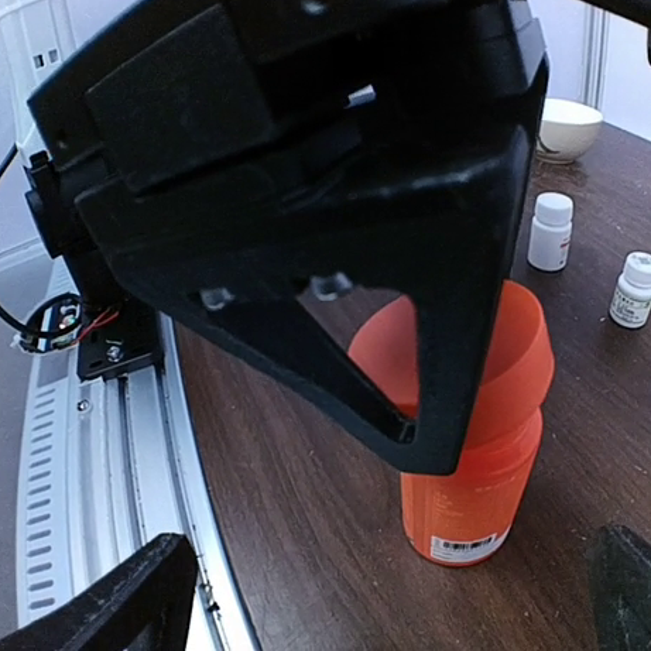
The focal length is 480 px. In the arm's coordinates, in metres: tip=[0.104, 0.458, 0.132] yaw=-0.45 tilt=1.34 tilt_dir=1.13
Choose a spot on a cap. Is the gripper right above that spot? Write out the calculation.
Cap: pixel (554, 209)
Spot straight below the gripper: (391, 565)
Offset right in the picture ≈ 0.125 m
Offset up in the picture ≈ 0.281 m
Picture right, in the arm's axes = (cos(yaw), sin(yaw)) = (cos(-0.45), sin(-0.45)) = (0.900, -0.435)
Picture up, in the arm's axes = (-sin(yaw), cos(yaw)) = (0.435, 0.900)
Move = offset right × picture right + offset up × picture up = 0.125 × (0.900, -0.435) + 0.281 × (0.435, 0.900) = (0.235, 0.199) m
New position = tip + move = (0.104, 0.458) + (0.235, 0.199) = (0.339, 0.657) m
Distance to move = √(0.235² + 0.199²) = 0.308 m
Lined up (within 0.02 m)? 0.308 ≥ 0.02, so no
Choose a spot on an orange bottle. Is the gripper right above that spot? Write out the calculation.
Orange bottle: pixel (456, 516)
Spot straight below the gripper: (391, 565)
Offset right in the picture ≈ 0.019 m
Offset up in the picture ≈ 0.045 m
Picture right, in the arm's axes = (cos(yaw), sin(yaw)) = (cos(-0.45), sin(-0.45)) = (0.900, -0.435)
Picture up, in the arm's axes = (-sin(yaw), cos(yaw)) = (0.435, 0.900)
Move = offset right × picture right + offset up × picture up = 0.019 × (0.900, -0.435) + 0.045 × (0.435, 0.900) = (0.037, 0.032) m
New position = tip + move = (0.104, 0.458) + (0.037, 0.032) = (0.141, 0.490) m
Distance to move = √(0.037² + 0.032²) = 0.049 m
Lined up (within 0.02 m)? 0.049 ≥ 0.02, so no
